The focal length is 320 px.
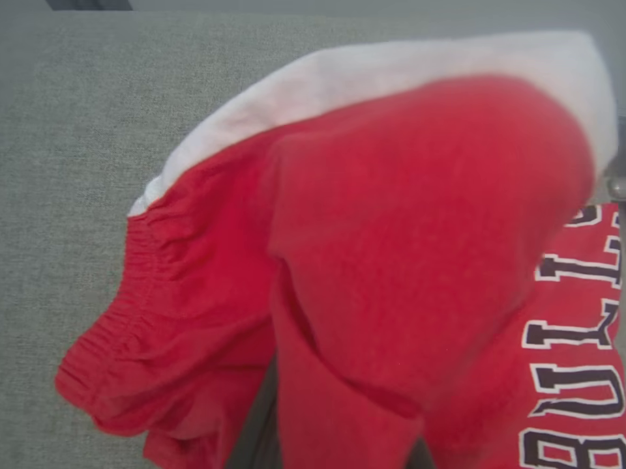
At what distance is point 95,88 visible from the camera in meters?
0.248

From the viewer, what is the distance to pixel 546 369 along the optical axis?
0.465 ft

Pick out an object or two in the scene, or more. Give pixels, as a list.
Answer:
- garment (366,228)

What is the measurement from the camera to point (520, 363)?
141mm

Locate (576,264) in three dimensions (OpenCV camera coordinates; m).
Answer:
(0.139, 0.015, 0.161)

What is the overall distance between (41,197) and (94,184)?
32 mm

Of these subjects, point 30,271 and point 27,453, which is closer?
point 27,453

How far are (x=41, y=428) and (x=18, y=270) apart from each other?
88mm

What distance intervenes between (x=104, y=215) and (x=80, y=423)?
114 mm

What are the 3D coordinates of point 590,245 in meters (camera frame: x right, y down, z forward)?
(0.150, 0.006, 0.165)

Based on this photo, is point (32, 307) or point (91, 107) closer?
point (32, 307)

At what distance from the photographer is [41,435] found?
0.492ft

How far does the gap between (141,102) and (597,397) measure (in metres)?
0.325

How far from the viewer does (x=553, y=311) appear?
15.3cm

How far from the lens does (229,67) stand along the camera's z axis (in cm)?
25.8

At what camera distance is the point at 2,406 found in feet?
0.508

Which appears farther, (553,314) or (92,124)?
(92,124)

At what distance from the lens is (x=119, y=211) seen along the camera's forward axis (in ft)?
0.651
